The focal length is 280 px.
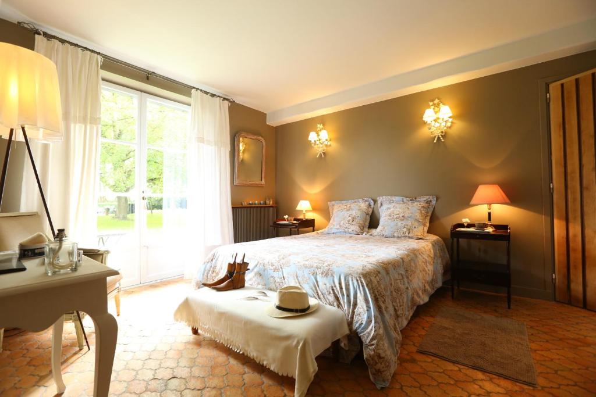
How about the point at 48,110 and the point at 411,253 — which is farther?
the point at 411,253

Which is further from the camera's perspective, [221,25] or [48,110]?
[221,25]

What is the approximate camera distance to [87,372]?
5.74 ft

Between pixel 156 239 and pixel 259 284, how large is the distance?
217 centimetres

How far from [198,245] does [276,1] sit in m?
3.01

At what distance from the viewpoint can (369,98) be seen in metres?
4.01

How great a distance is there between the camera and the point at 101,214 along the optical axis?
3.31 metres

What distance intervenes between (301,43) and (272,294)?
99.5 inches

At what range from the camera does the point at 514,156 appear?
312cm

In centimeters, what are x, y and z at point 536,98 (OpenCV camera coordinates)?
(253, -106, 300)

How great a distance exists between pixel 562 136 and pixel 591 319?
1.72 meters

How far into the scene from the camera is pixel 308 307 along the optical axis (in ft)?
5.63

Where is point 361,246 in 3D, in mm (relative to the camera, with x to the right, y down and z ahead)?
(613, 463, 2744)

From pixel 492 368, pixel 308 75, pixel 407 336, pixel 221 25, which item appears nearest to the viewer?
pixel 492 368

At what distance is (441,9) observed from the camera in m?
2.45

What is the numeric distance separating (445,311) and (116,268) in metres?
3.16

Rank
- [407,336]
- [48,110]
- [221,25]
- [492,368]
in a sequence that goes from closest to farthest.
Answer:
[48,110]
[492,368]
[407,336]
[221,25]

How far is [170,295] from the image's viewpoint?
10.5ft

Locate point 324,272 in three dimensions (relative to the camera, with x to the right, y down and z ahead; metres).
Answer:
(0.18, 0.52, 1.97)

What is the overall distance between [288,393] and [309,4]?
9.38 feet

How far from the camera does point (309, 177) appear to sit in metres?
4.86

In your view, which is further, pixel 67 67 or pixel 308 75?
pixel 308 75

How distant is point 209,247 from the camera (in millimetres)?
4113
